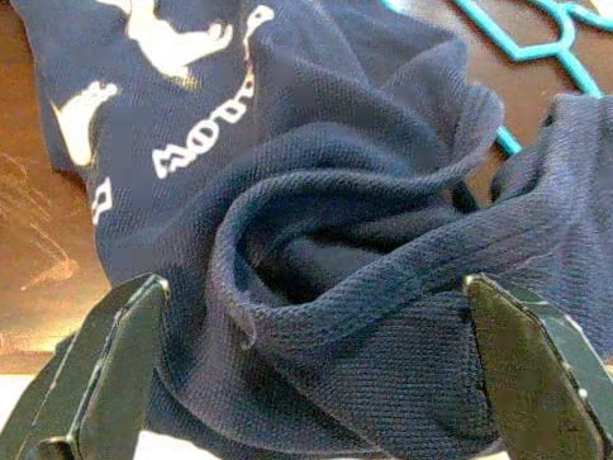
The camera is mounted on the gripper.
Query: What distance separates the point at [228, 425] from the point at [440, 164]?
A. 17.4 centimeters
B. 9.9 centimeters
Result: B
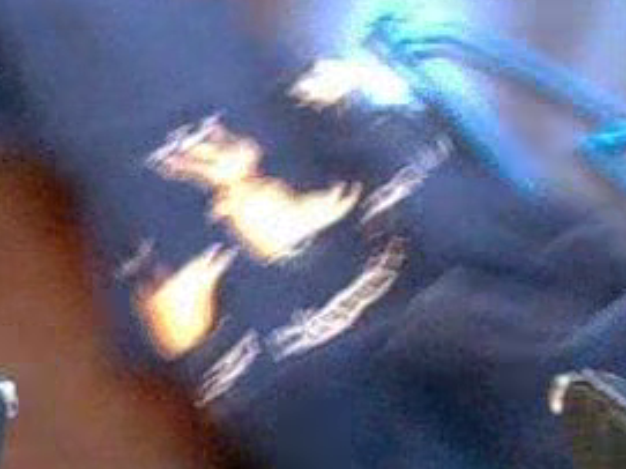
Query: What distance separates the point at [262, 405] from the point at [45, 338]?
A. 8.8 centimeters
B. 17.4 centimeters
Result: A
